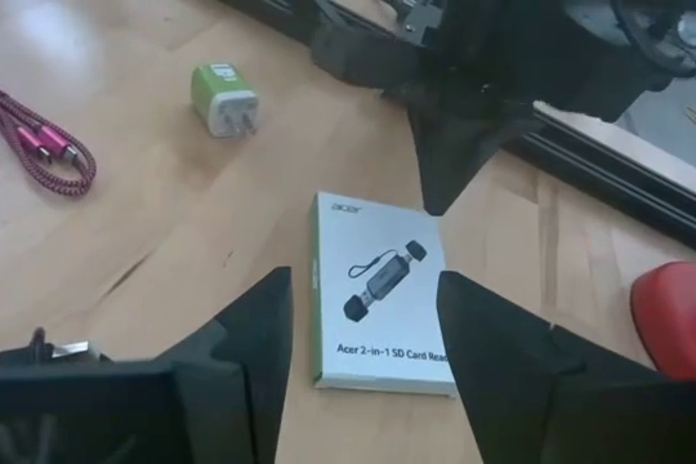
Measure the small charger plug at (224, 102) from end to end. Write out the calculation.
True size ≈ 4.9 cm
Opposite edges: (224, 63), (224, 137)
Size in the image = 137 − 63 = 74 px
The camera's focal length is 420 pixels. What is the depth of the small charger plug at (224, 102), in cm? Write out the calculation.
Distance = focal length × true size / size in the image = 420 × 4.9 / 74 = 27.8 cm
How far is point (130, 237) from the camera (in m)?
0.220
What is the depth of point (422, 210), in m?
0.314
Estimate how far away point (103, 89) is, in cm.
28.0
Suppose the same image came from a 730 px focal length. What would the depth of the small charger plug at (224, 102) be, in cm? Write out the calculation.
Distance = focal length × true size / size in the image = 730 × 4.9 / 74 = 48.3 cm
